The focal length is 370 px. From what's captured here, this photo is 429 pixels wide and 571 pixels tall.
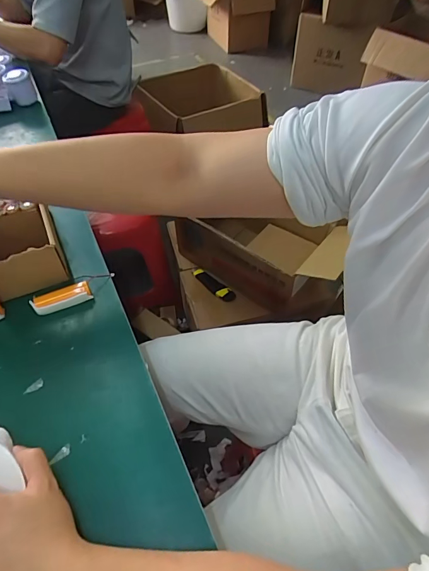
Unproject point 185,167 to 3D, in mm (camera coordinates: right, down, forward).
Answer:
(-31, -126, 400)

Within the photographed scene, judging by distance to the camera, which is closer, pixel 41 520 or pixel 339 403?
pixel 41 520

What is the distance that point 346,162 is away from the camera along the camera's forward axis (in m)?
0.32

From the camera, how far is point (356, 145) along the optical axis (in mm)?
303

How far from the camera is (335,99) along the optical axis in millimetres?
329

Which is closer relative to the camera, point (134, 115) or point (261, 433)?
point (261, 433)

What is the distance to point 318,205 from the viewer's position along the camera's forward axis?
36.3cm

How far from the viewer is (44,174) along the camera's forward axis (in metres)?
0.38

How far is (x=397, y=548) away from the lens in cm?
41.4

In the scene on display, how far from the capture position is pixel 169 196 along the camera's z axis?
1.351ft

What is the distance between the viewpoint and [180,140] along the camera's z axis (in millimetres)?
407

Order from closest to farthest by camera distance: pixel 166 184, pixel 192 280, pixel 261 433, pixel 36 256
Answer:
pixel 166 184 < pixel 36 256 < pixel 261 433 < pixel 192 280

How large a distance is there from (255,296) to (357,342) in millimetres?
631

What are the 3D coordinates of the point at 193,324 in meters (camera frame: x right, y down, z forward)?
(-0.058, 0.111, 1.049)

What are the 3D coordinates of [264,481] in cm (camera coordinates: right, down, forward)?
(7.2, 28.5, 54.4)

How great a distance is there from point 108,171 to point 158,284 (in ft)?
2.90

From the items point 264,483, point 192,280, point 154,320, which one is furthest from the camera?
point 154,320

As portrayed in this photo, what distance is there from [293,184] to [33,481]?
0.36 m

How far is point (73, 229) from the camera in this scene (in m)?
0.58

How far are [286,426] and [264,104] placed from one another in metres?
1.78

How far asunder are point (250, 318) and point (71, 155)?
27.26 inches

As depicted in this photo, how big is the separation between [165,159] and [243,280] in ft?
2.13

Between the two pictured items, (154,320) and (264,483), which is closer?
(264,483)
